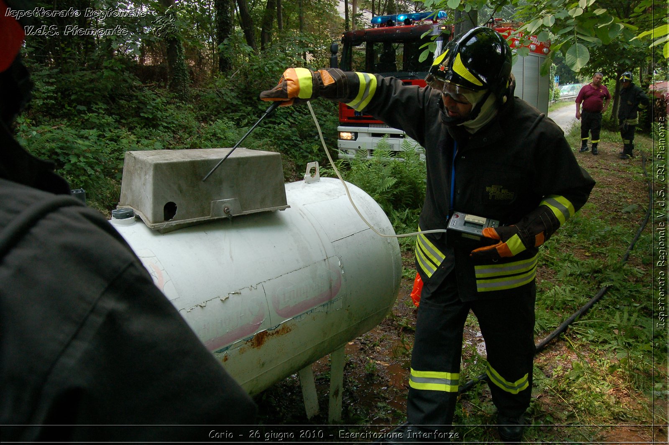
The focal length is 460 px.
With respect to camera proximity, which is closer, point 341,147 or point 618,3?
point 618,3

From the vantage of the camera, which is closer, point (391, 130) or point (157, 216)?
point (157, 216)

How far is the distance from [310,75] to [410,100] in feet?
1.92

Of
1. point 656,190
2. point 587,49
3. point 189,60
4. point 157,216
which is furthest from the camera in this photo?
point 189,60

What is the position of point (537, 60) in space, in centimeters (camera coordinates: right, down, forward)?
(456, -365, 1039)

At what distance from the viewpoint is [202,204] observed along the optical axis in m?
2.13

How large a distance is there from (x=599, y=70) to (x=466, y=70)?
47.5ft

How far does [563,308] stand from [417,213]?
2.45 m

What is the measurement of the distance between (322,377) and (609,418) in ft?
6.35

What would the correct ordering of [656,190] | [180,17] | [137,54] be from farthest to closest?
[180,17], [137,54], [656,190]

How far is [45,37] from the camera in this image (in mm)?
8219

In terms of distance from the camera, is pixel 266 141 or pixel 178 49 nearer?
pixel 266 141

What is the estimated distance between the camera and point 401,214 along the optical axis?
6.08m

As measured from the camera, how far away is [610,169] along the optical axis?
10062 mm

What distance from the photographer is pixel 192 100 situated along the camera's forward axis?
9.91 meters

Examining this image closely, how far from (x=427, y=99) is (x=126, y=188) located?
1.66 metres

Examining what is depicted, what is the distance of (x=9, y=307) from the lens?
562 mm

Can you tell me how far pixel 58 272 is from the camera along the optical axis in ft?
1.94

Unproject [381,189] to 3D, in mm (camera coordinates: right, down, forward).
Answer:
(614, -428, 6023)

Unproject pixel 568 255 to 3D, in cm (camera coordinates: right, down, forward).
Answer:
(273, 38, 540)

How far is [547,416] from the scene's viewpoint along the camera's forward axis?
303cm

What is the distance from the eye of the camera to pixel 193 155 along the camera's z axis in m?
2.21

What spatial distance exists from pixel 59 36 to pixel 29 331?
384 inches
